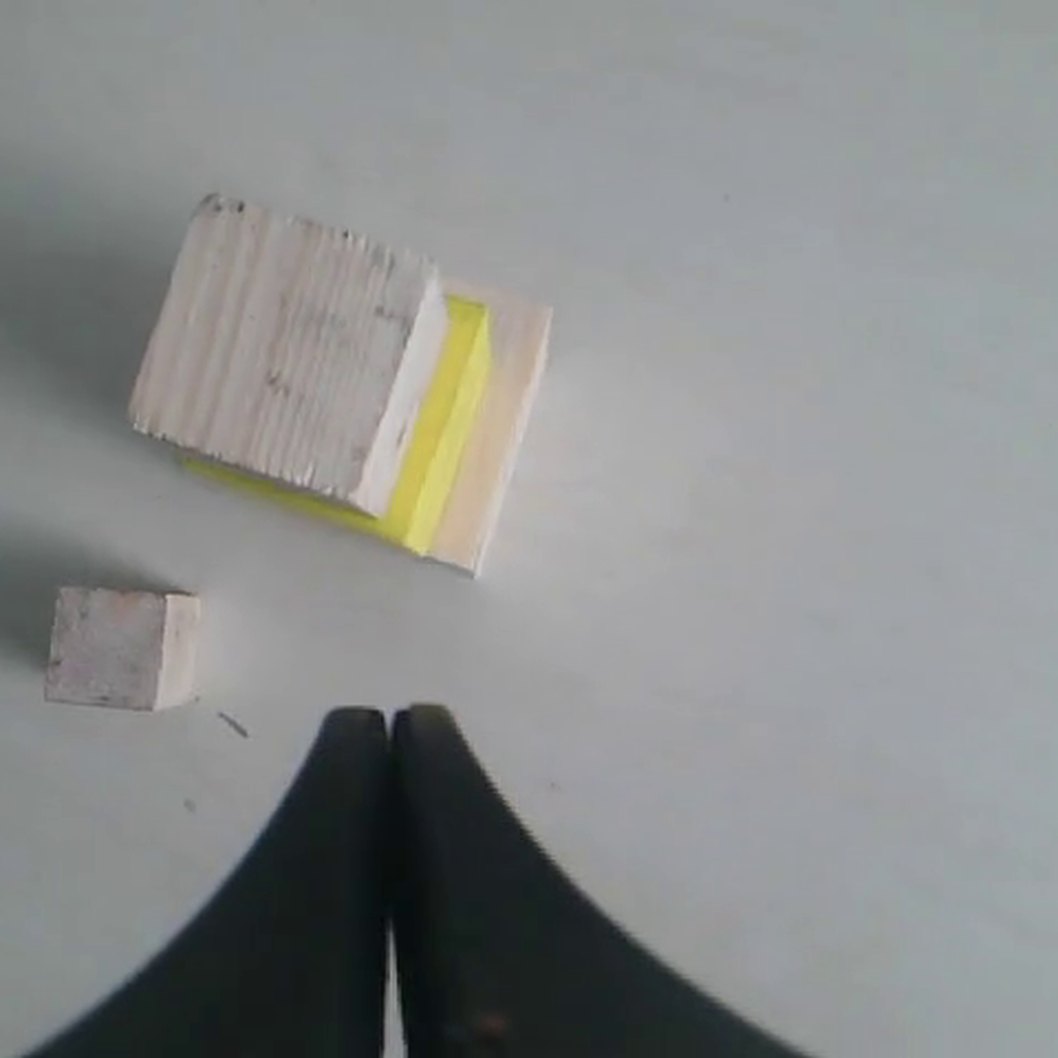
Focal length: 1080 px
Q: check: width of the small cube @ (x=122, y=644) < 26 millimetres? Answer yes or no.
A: No.
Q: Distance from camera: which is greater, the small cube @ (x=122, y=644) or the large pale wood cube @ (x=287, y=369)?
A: small cube
